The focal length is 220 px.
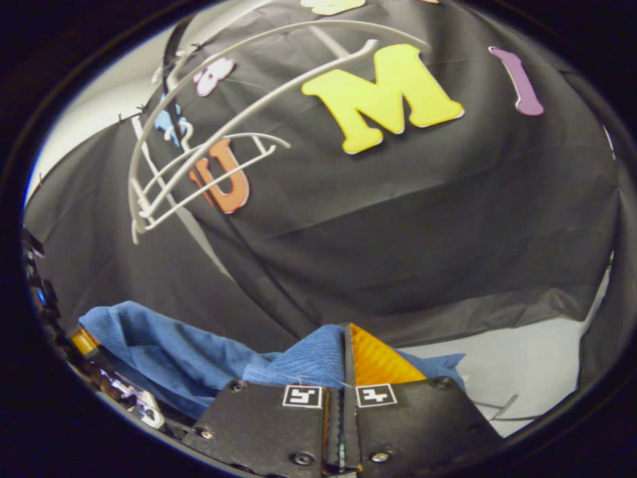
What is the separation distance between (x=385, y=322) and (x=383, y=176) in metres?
0.786

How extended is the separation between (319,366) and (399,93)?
1.968 feet

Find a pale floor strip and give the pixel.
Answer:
(529, 358)

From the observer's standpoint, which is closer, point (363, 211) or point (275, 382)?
point (275, 382)

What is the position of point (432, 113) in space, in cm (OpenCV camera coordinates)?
(27.6, -36.2, 38.7)

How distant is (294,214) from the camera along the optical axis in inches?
28.32

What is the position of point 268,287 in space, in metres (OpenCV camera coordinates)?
(-0.245, 0.261, 0.984)

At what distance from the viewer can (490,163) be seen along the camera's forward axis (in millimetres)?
405

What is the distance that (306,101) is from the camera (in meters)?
0.479

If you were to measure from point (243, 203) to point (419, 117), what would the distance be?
0.673m

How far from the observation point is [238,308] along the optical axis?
90.1 centimetres

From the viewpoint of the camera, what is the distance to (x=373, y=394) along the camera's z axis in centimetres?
5.2

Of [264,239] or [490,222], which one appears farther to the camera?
[264,239]

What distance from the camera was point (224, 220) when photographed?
84.4 centimetres

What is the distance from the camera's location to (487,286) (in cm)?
64.9

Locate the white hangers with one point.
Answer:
[229,127]

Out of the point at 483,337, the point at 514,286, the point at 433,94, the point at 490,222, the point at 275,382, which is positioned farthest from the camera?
the point at 483,337

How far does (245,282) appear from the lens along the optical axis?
1018 mm

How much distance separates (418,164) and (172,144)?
0.971 m
